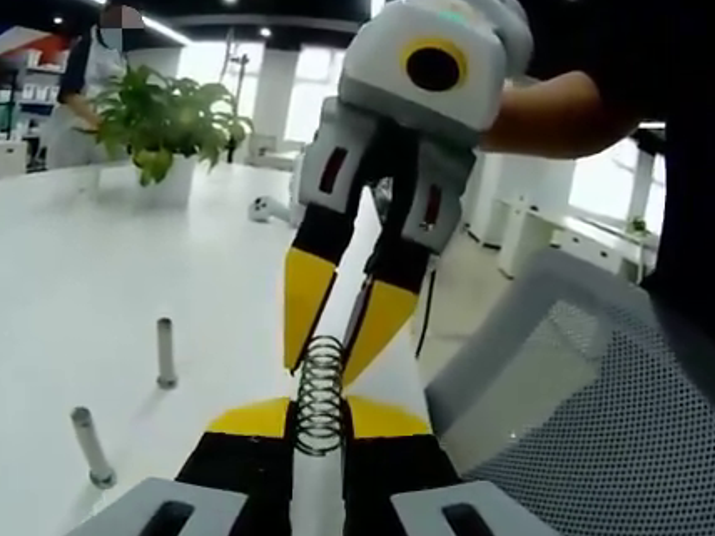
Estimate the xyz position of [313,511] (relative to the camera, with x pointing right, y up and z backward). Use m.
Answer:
(-0.022, -0.142, -0.168)

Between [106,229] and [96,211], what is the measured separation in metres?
0.147

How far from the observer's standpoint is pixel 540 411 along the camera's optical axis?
22.2cm

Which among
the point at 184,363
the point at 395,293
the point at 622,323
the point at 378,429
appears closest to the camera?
the point at 378,429

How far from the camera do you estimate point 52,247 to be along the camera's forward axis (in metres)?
0.382

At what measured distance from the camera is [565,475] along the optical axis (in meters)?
0.165

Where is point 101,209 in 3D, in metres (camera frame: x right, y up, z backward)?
(-0.548, 0.115, -0.607)

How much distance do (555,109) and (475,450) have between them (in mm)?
307

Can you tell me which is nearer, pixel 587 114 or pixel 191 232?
pixel 587 114

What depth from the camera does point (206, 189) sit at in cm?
101.8

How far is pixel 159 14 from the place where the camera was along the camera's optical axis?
353.8 centimetres

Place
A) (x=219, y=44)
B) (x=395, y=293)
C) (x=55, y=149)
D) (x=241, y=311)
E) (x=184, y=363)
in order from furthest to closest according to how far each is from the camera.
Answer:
1. (x=219, y=44)
2. (x=55, y=149)
3. (x=241, y=311)
4. (x=184, y=363)
5. (x=395, y=293)

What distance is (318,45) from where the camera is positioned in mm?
4634

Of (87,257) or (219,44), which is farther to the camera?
(219,44)

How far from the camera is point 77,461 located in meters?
0.139

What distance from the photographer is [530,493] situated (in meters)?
0.179

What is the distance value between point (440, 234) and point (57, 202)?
0.838 m

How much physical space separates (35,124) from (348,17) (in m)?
4.468

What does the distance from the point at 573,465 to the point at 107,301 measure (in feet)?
1.441

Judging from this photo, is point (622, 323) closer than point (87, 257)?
Yes

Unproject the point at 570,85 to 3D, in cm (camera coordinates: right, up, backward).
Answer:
(21.7, 17.2, -27.0)

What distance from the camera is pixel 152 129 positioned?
0.622 m

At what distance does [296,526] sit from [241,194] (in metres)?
0.988
